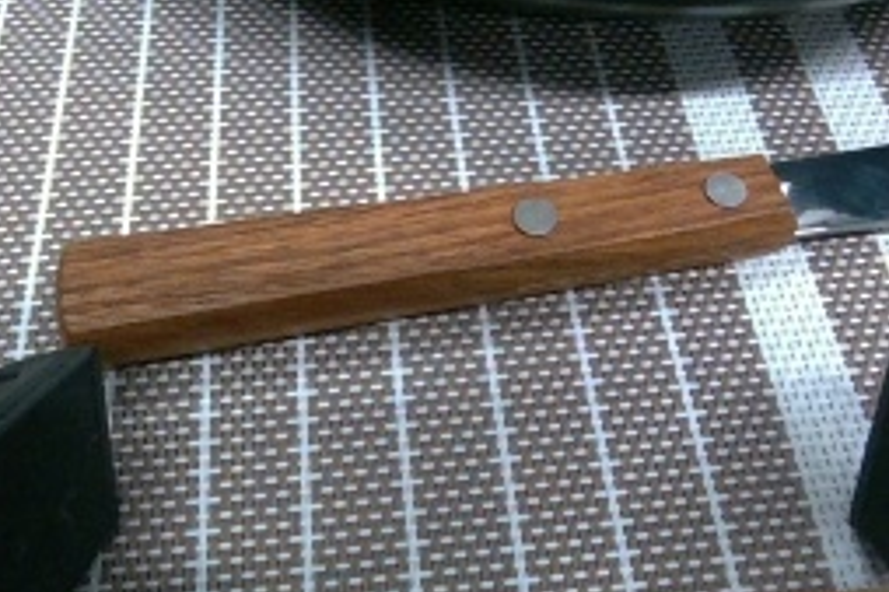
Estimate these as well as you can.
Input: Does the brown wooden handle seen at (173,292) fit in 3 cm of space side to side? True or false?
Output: True.
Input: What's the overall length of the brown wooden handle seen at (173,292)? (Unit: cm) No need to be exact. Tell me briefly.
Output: About 10 cm.
